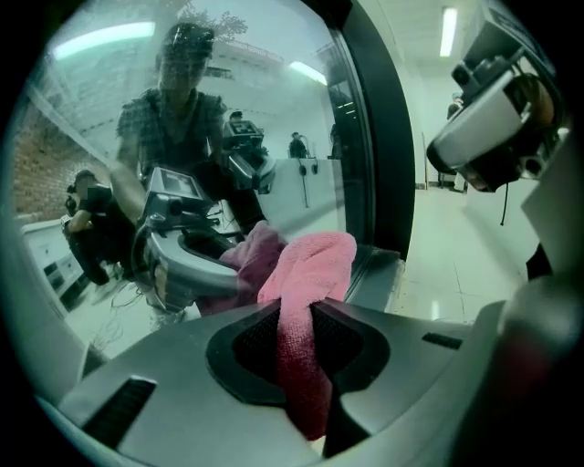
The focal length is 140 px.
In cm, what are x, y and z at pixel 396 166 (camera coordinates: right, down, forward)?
(23.0, -14.5, 24.7)

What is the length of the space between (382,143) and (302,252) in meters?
0.32

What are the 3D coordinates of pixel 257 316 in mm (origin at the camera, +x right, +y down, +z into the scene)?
(-20, 48, 69)

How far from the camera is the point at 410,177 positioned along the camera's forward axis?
0.773ft

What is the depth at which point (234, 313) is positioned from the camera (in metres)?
0.07

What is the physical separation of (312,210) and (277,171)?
0.51 metres

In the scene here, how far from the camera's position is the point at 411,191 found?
0.804ft

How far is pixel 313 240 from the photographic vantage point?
10.8cm

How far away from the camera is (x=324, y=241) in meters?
0.11

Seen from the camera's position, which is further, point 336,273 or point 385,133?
point 385,133

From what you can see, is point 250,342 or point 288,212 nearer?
point 250,342

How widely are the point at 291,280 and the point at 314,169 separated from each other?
1354 millimetres

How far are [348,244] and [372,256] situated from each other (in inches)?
10.63

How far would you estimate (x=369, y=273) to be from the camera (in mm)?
272

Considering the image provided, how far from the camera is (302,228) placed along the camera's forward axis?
105.1 cm

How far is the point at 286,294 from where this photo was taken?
0.09 m

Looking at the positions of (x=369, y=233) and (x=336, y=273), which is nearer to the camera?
(x=336, y=273)

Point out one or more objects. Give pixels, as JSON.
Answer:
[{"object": "window glass", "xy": [228, 109]}]
